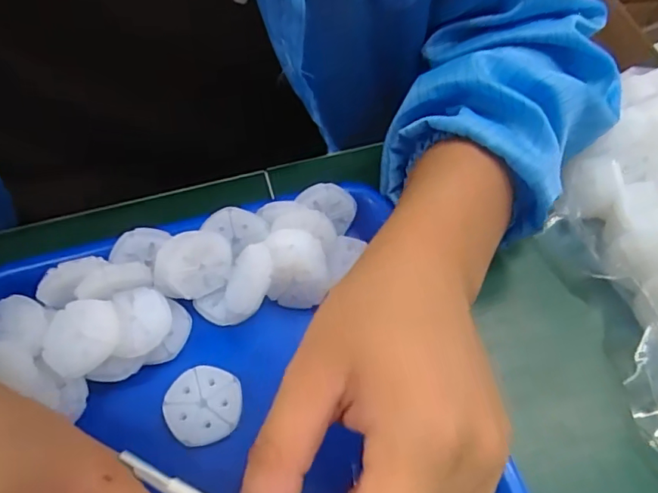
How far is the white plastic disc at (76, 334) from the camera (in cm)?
25.8
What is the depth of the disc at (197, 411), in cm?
26.5
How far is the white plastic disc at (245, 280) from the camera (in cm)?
27.9
